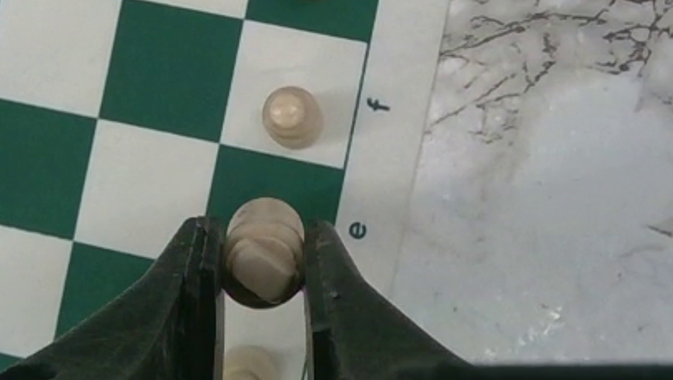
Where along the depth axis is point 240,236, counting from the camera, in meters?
0.138 meters.

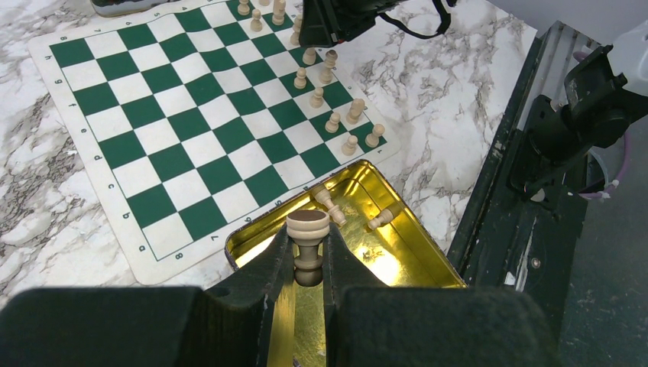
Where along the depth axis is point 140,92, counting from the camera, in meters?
0.384 meters.

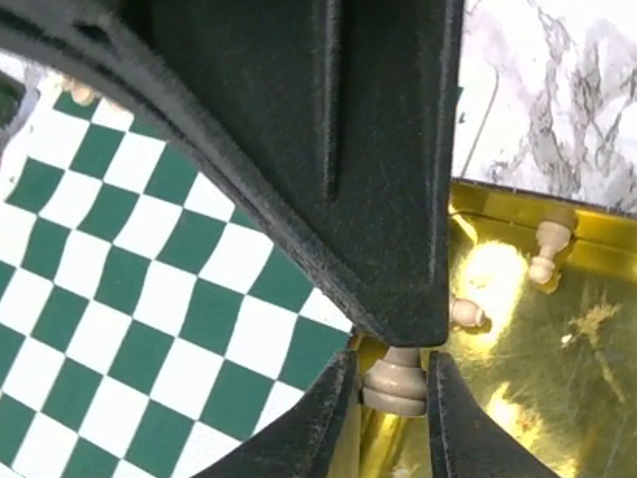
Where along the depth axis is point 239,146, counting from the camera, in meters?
0.127 meters.

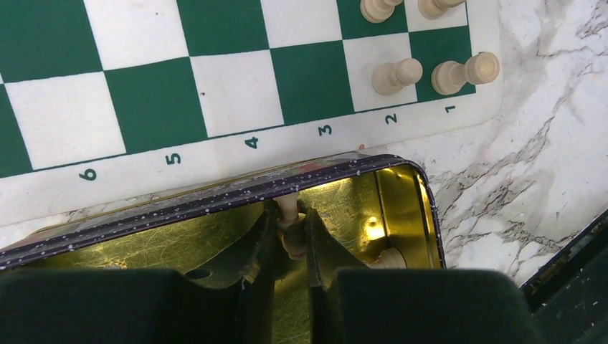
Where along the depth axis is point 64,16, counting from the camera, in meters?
0.127 meters.

